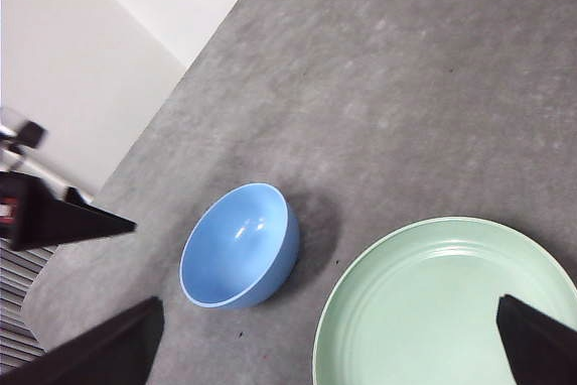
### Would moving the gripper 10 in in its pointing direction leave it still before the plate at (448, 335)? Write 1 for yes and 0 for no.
0

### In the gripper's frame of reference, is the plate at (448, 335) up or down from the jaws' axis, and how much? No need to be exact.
14 cm down

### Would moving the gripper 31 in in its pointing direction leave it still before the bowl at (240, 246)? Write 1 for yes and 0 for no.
0

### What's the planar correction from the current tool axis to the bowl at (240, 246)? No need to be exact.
10 cm left, 16 cm down

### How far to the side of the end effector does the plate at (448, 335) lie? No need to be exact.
9 cm right

